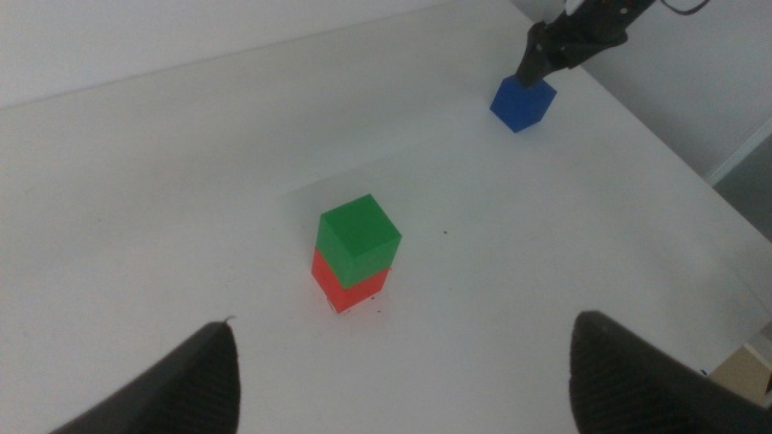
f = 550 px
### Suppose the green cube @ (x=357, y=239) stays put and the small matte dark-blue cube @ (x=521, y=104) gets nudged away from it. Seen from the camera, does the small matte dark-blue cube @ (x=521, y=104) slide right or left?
Right

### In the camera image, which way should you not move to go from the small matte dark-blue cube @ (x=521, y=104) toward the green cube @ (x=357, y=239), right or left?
Right

